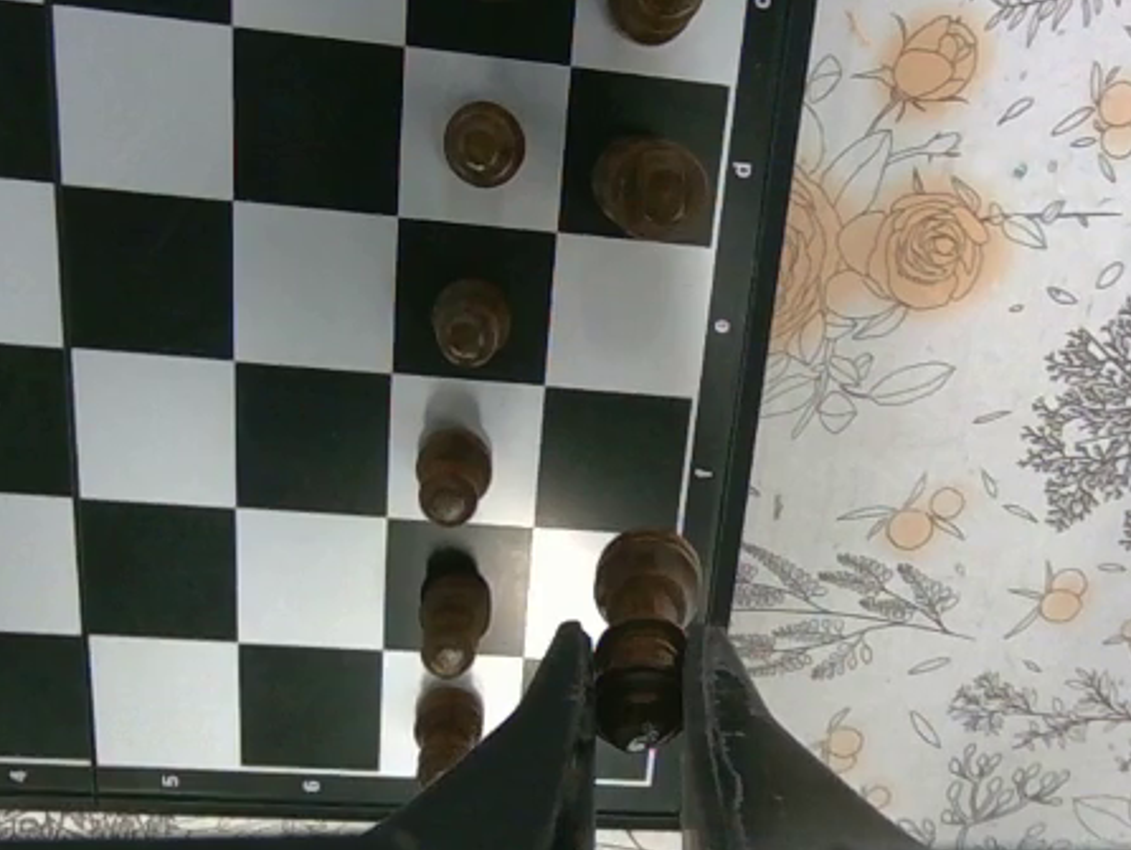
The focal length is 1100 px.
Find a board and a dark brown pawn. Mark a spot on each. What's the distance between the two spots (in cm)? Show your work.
Board: at (29, 135), depth ≈ 20.4 cm
Dark brown pawn: at (467, 303), depth ≈ 21.6 cm
Gap across the image ≈ 8.6 cm
Depth gap = 21.6 - 20.4 = 1.2 cm
Total distance = √(gap across the image² + depth gap²) = √(8.6² + 1.2²) = 8.7 cm
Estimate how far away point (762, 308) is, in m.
0.23
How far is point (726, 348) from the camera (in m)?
0.23
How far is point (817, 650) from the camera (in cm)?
27.7
